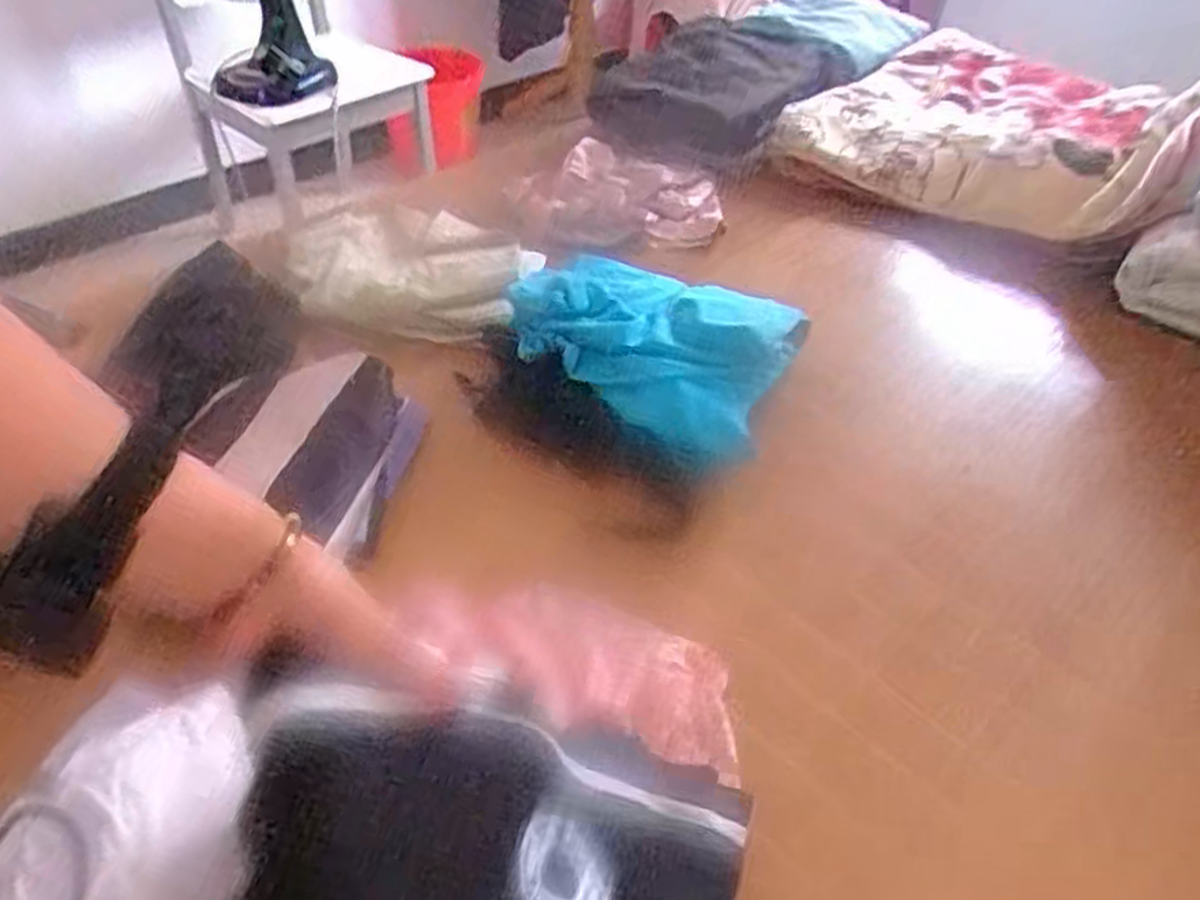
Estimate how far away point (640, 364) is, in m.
0.853
